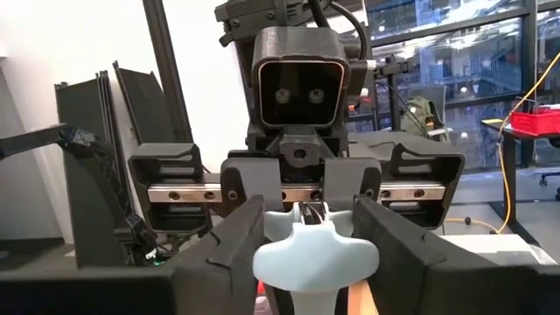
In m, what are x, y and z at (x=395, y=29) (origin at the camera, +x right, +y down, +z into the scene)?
(1.341, -1.559, 3.391)

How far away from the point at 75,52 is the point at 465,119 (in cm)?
425.0

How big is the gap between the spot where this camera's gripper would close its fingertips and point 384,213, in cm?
3.0

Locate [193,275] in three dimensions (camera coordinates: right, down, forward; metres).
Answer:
(-0.014, 0.018, 0.043)

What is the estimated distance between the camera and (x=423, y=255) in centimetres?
6.1

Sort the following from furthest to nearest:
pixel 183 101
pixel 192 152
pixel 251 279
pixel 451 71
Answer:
pixel 451 71 → pixel 183 101 → pixel 192 152 → pixel 251 279

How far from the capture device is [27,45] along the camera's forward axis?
2656mm

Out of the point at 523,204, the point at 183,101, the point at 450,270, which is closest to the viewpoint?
the point at 450,270

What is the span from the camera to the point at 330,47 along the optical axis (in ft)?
0.468

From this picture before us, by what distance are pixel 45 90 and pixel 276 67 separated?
3544mm

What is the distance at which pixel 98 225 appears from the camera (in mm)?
2302

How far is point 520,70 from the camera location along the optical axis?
123.48 inches

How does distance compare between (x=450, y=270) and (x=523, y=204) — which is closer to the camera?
(x=450, y=270)

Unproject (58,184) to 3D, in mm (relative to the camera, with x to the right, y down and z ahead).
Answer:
(-2561, 293, 3146)

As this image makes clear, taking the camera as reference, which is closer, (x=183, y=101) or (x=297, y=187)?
(x=297, y=187)

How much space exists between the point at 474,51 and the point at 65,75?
4364 millimetres

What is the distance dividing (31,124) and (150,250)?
116.44 inches

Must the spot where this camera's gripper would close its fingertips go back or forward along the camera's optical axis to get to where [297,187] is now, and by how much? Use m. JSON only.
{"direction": "forward", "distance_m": 0.050}

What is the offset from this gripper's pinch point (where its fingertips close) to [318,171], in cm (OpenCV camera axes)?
(0.9, -1.1, 5.1)

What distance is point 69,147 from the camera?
0.694m

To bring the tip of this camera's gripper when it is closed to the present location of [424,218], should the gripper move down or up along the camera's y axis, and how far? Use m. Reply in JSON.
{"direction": "down", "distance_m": 0.020}

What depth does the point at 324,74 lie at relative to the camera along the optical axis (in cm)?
14.4

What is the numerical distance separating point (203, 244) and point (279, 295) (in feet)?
0.160

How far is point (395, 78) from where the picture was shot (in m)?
1.451

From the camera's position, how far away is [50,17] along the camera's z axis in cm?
260.2

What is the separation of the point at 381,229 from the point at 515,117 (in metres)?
2.543
